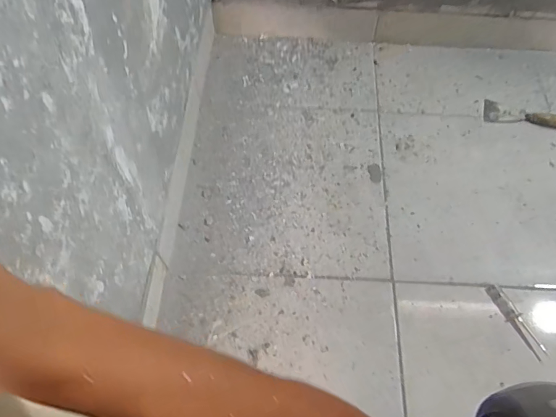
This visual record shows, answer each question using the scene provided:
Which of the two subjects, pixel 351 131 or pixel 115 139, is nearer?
pixel 115 139

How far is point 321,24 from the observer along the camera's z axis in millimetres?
1012

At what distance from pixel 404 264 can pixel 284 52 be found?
590 millimetres

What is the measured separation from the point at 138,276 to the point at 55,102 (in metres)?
0.322

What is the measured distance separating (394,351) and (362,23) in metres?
0.752

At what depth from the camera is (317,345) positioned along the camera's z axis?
2.299ft

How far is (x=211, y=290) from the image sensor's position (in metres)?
0.749

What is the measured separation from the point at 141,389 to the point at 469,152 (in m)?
0.834

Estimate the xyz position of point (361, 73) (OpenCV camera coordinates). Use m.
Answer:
(0.201, -0.325, 1.000)

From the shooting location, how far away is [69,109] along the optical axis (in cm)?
40.0

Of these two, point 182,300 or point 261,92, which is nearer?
point 182,300

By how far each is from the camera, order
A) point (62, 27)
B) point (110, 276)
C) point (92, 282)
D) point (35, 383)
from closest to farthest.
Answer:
point (35, 383) < point (62, 27) < point (92, 282) < point (110, 276)

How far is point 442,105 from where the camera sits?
95.0 cm

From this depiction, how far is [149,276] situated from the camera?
0.672 m

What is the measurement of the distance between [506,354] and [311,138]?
21.46 inches

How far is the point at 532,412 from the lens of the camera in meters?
0.296

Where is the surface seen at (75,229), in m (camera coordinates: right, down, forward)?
(-0.202, 0.021, 0.427)

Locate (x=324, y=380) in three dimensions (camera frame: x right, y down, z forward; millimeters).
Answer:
(74, 273, 675)

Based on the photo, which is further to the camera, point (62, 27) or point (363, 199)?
point (363, 199)

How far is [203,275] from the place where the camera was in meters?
0.763

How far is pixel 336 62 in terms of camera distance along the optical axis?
1.015m

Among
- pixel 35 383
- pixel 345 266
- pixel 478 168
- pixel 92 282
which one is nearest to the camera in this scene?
pixel 35 383
